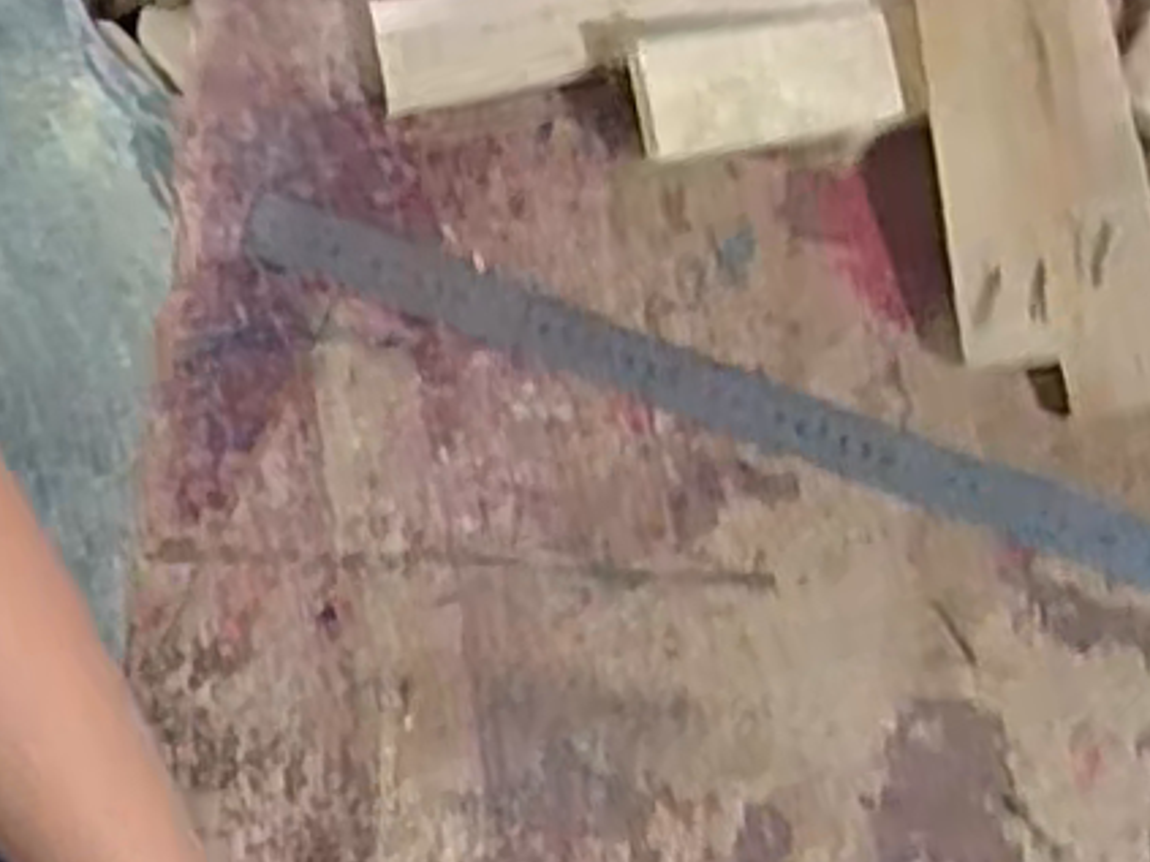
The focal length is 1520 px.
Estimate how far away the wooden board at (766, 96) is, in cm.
64.6
